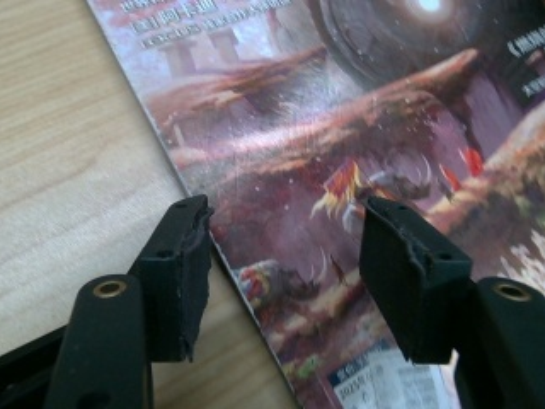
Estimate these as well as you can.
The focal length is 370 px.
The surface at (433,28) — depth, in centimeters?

14.9 centimeters

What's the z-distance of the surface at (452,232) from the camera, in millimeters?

106 millimeters

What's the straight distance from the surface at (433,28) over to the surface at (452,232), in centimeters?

8.9 centimeters

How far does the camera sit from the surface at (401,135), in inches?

5.2 inches

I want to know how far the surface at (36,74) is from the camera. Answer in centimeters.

11.9 centimeters

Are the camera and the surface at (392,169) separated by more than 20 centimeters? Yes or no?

No

